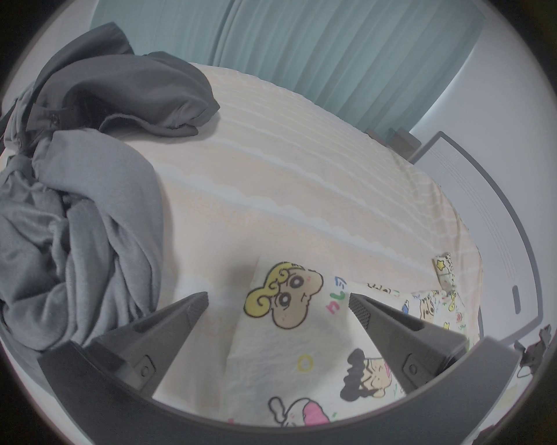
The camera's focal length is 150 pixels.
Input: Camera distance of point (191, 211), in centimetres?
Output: 9.6 cm
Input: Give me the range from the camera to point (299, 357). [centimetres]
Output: 6.5 cm
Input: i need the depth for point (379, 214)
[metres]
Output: 0.211 m
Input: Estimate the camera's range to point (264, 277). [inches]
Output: 3.2 in
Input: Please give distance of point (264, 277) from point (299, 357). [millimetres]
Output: 50 mm
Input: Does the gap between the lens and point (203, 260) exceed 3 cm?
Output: Yes
